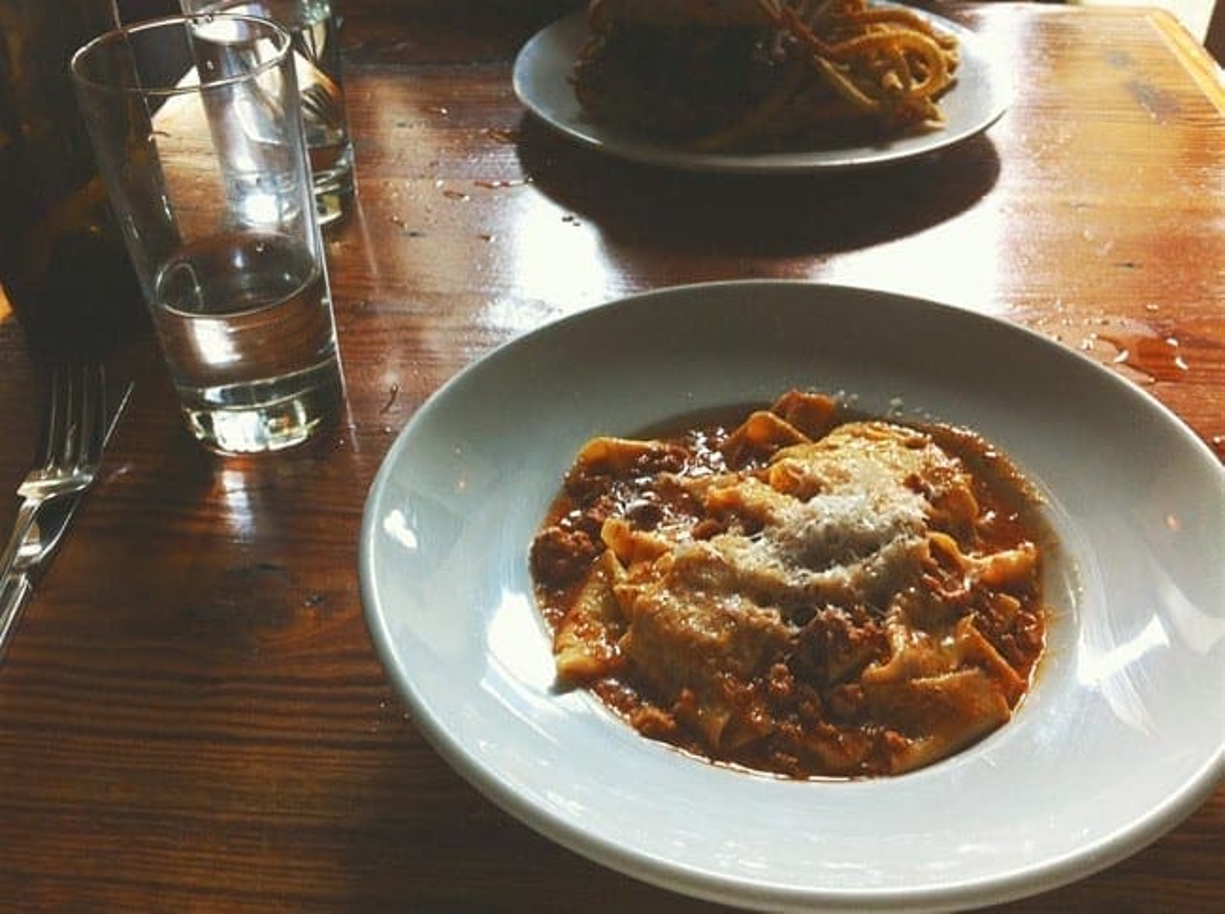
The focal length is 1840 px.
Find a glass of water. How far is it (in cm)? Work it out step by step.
Pixel: (219, 219)
Edges: (166, 19), (276, 449)
Size in pixels = √((276 − 166)² + (449 − 19)²) = 444 px
Actual size ≈ 15.6 cm
Distance from the camera = focal length × actual size ÷ size in pixels = 1840 × 15.6 ÷ 444 = 64.6 cm
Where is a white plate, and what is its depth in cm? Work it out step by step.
Pixel: (620, 142)
Edges: (515, 93), (997, 115)
Size in pixels = √((997 − 515)² + (115 − 93)²) = 483 px
Actual size ≈ 23.1 cm
Distance from the camera = focal length × actual size ÷ size in pixels = 1840 × 23.1 ÷ 483 = 88.0 cm
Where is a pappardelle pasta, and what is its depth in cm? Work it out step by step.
Pixel: (798, 587)
Edges: (534, 568), (1043, 605)
Size in pixels = √((1043 − 534)² + (605 − 568)²) = 510 px
Actual size ≈ 16.0 cm
Distance from the camera = focal length × actual size ÷ size in pixels = 1840 × 16.0 ÷ 510 = 57.7 cm
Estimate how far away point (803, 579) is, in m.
0.570
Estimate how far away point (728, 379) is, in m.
0.668
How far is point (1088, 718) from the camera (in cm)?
53.0
